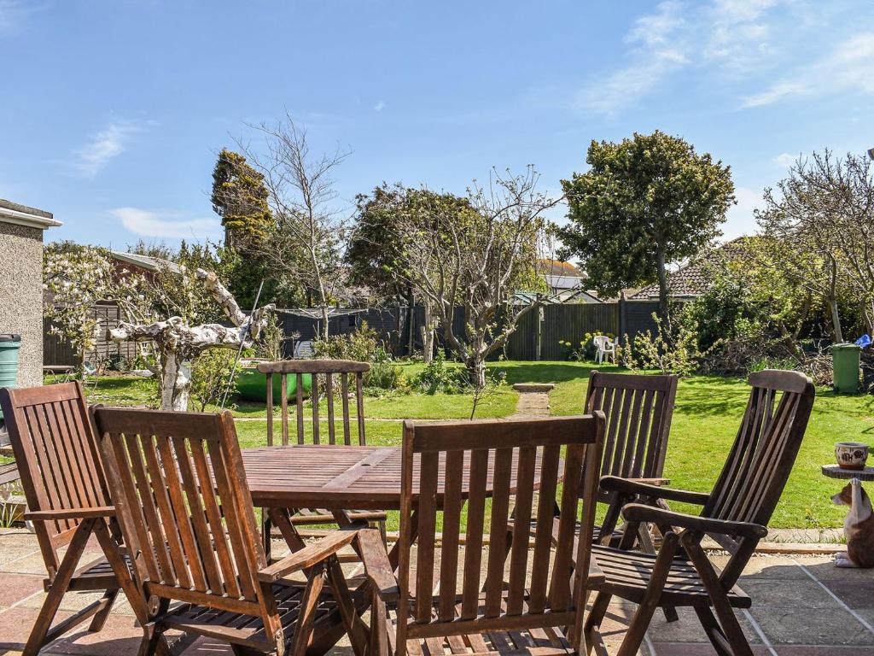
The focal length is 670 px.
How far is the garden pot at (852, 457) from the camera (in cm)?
335.0
